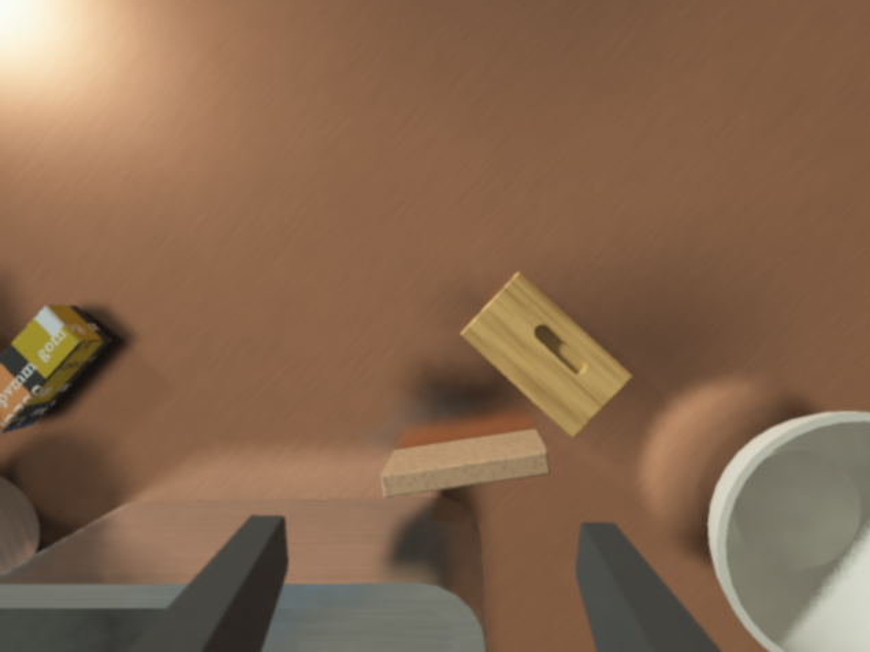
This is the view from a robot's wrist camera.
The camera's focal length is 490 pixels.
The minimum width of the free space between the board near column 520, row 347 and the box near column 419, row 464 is 0.3 inches.
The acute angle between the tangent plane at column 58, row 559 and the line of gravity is 0°.
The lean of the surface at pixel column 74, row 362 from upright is 1°.
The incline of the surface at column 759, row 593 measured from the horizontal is 54°.
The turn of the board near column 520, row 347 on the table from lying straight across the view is 43°.
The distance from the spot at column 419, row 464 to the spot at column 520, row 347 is 2.3 inches.
